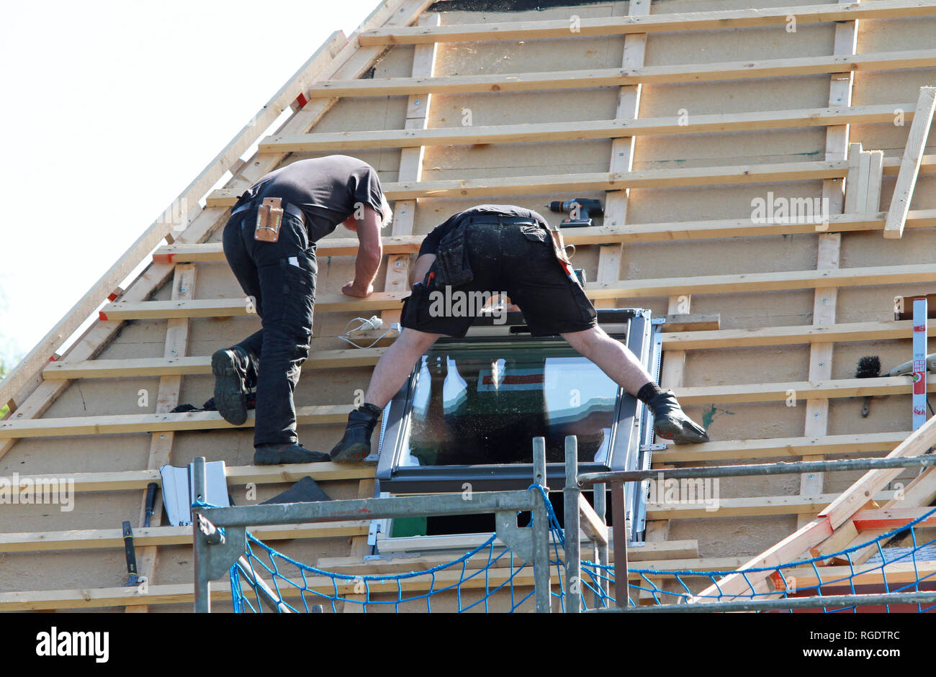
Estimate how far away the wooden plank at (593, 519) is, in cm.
810.2
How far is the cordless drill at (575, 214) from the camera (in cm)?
1233.6
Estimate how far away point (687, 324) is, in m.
11.34
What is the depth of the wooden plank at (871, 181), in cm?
1178.1
